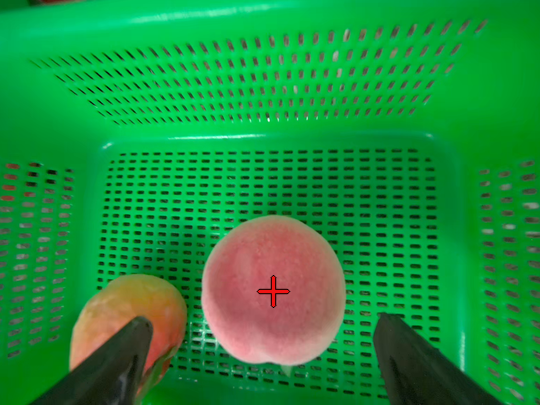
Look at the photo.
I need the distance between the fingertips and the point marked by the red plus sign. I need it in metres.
My estimate: 0.017 m.
